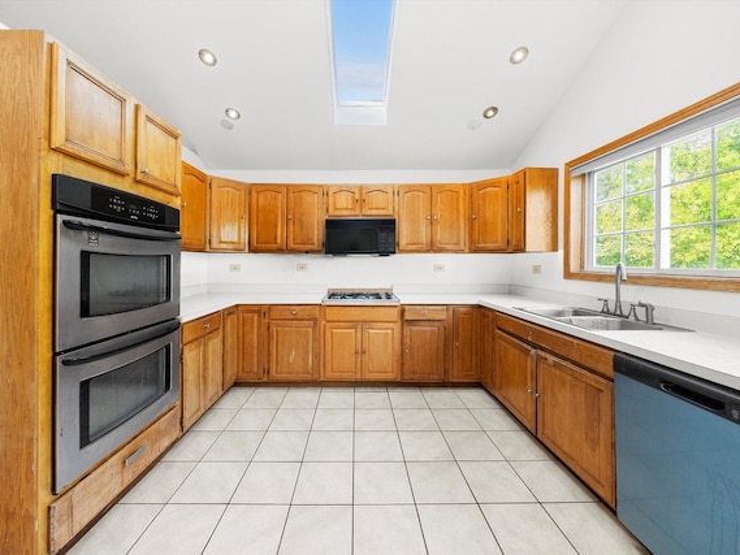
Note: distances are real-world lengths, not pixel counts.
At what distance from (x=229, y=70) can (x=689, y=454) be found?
3509mm

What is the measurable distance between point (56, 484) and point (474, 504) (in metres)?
1.79

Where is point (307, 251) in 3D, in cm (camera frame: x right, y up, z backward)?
(-67, 28, -342)

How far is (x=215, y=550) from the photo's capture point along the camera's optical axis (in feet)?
4.36

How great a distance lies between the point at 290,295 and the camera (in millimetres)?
3485

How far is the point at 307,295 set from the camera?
3527mm

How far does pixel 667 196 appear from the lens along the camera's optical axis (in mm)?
2094

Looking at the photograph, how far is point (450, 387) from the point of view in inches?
125

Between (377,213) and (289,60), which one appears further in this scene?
(377,213)

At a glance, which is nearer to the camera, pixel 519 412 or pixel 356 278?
pixel 519 412

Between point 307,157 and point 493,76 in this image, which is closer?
point 493,76

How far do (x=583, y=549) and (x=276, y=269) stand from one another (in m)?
3.26

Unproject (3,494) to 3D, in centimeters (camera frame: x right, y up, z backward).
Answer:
(-132, -78, -112)

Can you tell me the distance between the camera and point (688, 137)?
1.93 m

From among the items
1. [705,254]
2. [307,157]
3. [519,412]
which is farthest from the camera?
[307,157]

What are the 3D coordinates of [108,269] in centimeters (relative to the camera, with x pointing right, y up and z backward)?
(-117, 3, -140)

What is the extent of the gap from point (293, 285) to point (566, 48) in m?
3.21

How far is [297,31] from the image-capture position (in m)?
2.37

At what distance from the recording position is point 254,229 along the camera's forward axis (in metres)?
3.35

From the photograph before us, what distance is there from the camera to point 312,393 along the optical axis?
9.80 feet

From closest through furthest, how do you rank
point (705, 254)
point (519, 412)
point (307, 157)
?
point (705, 254) < point (519, 412) < point (307, 157)

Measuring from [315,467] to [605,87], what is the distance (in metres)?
3.22

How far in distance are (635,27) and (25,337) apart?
3.60m
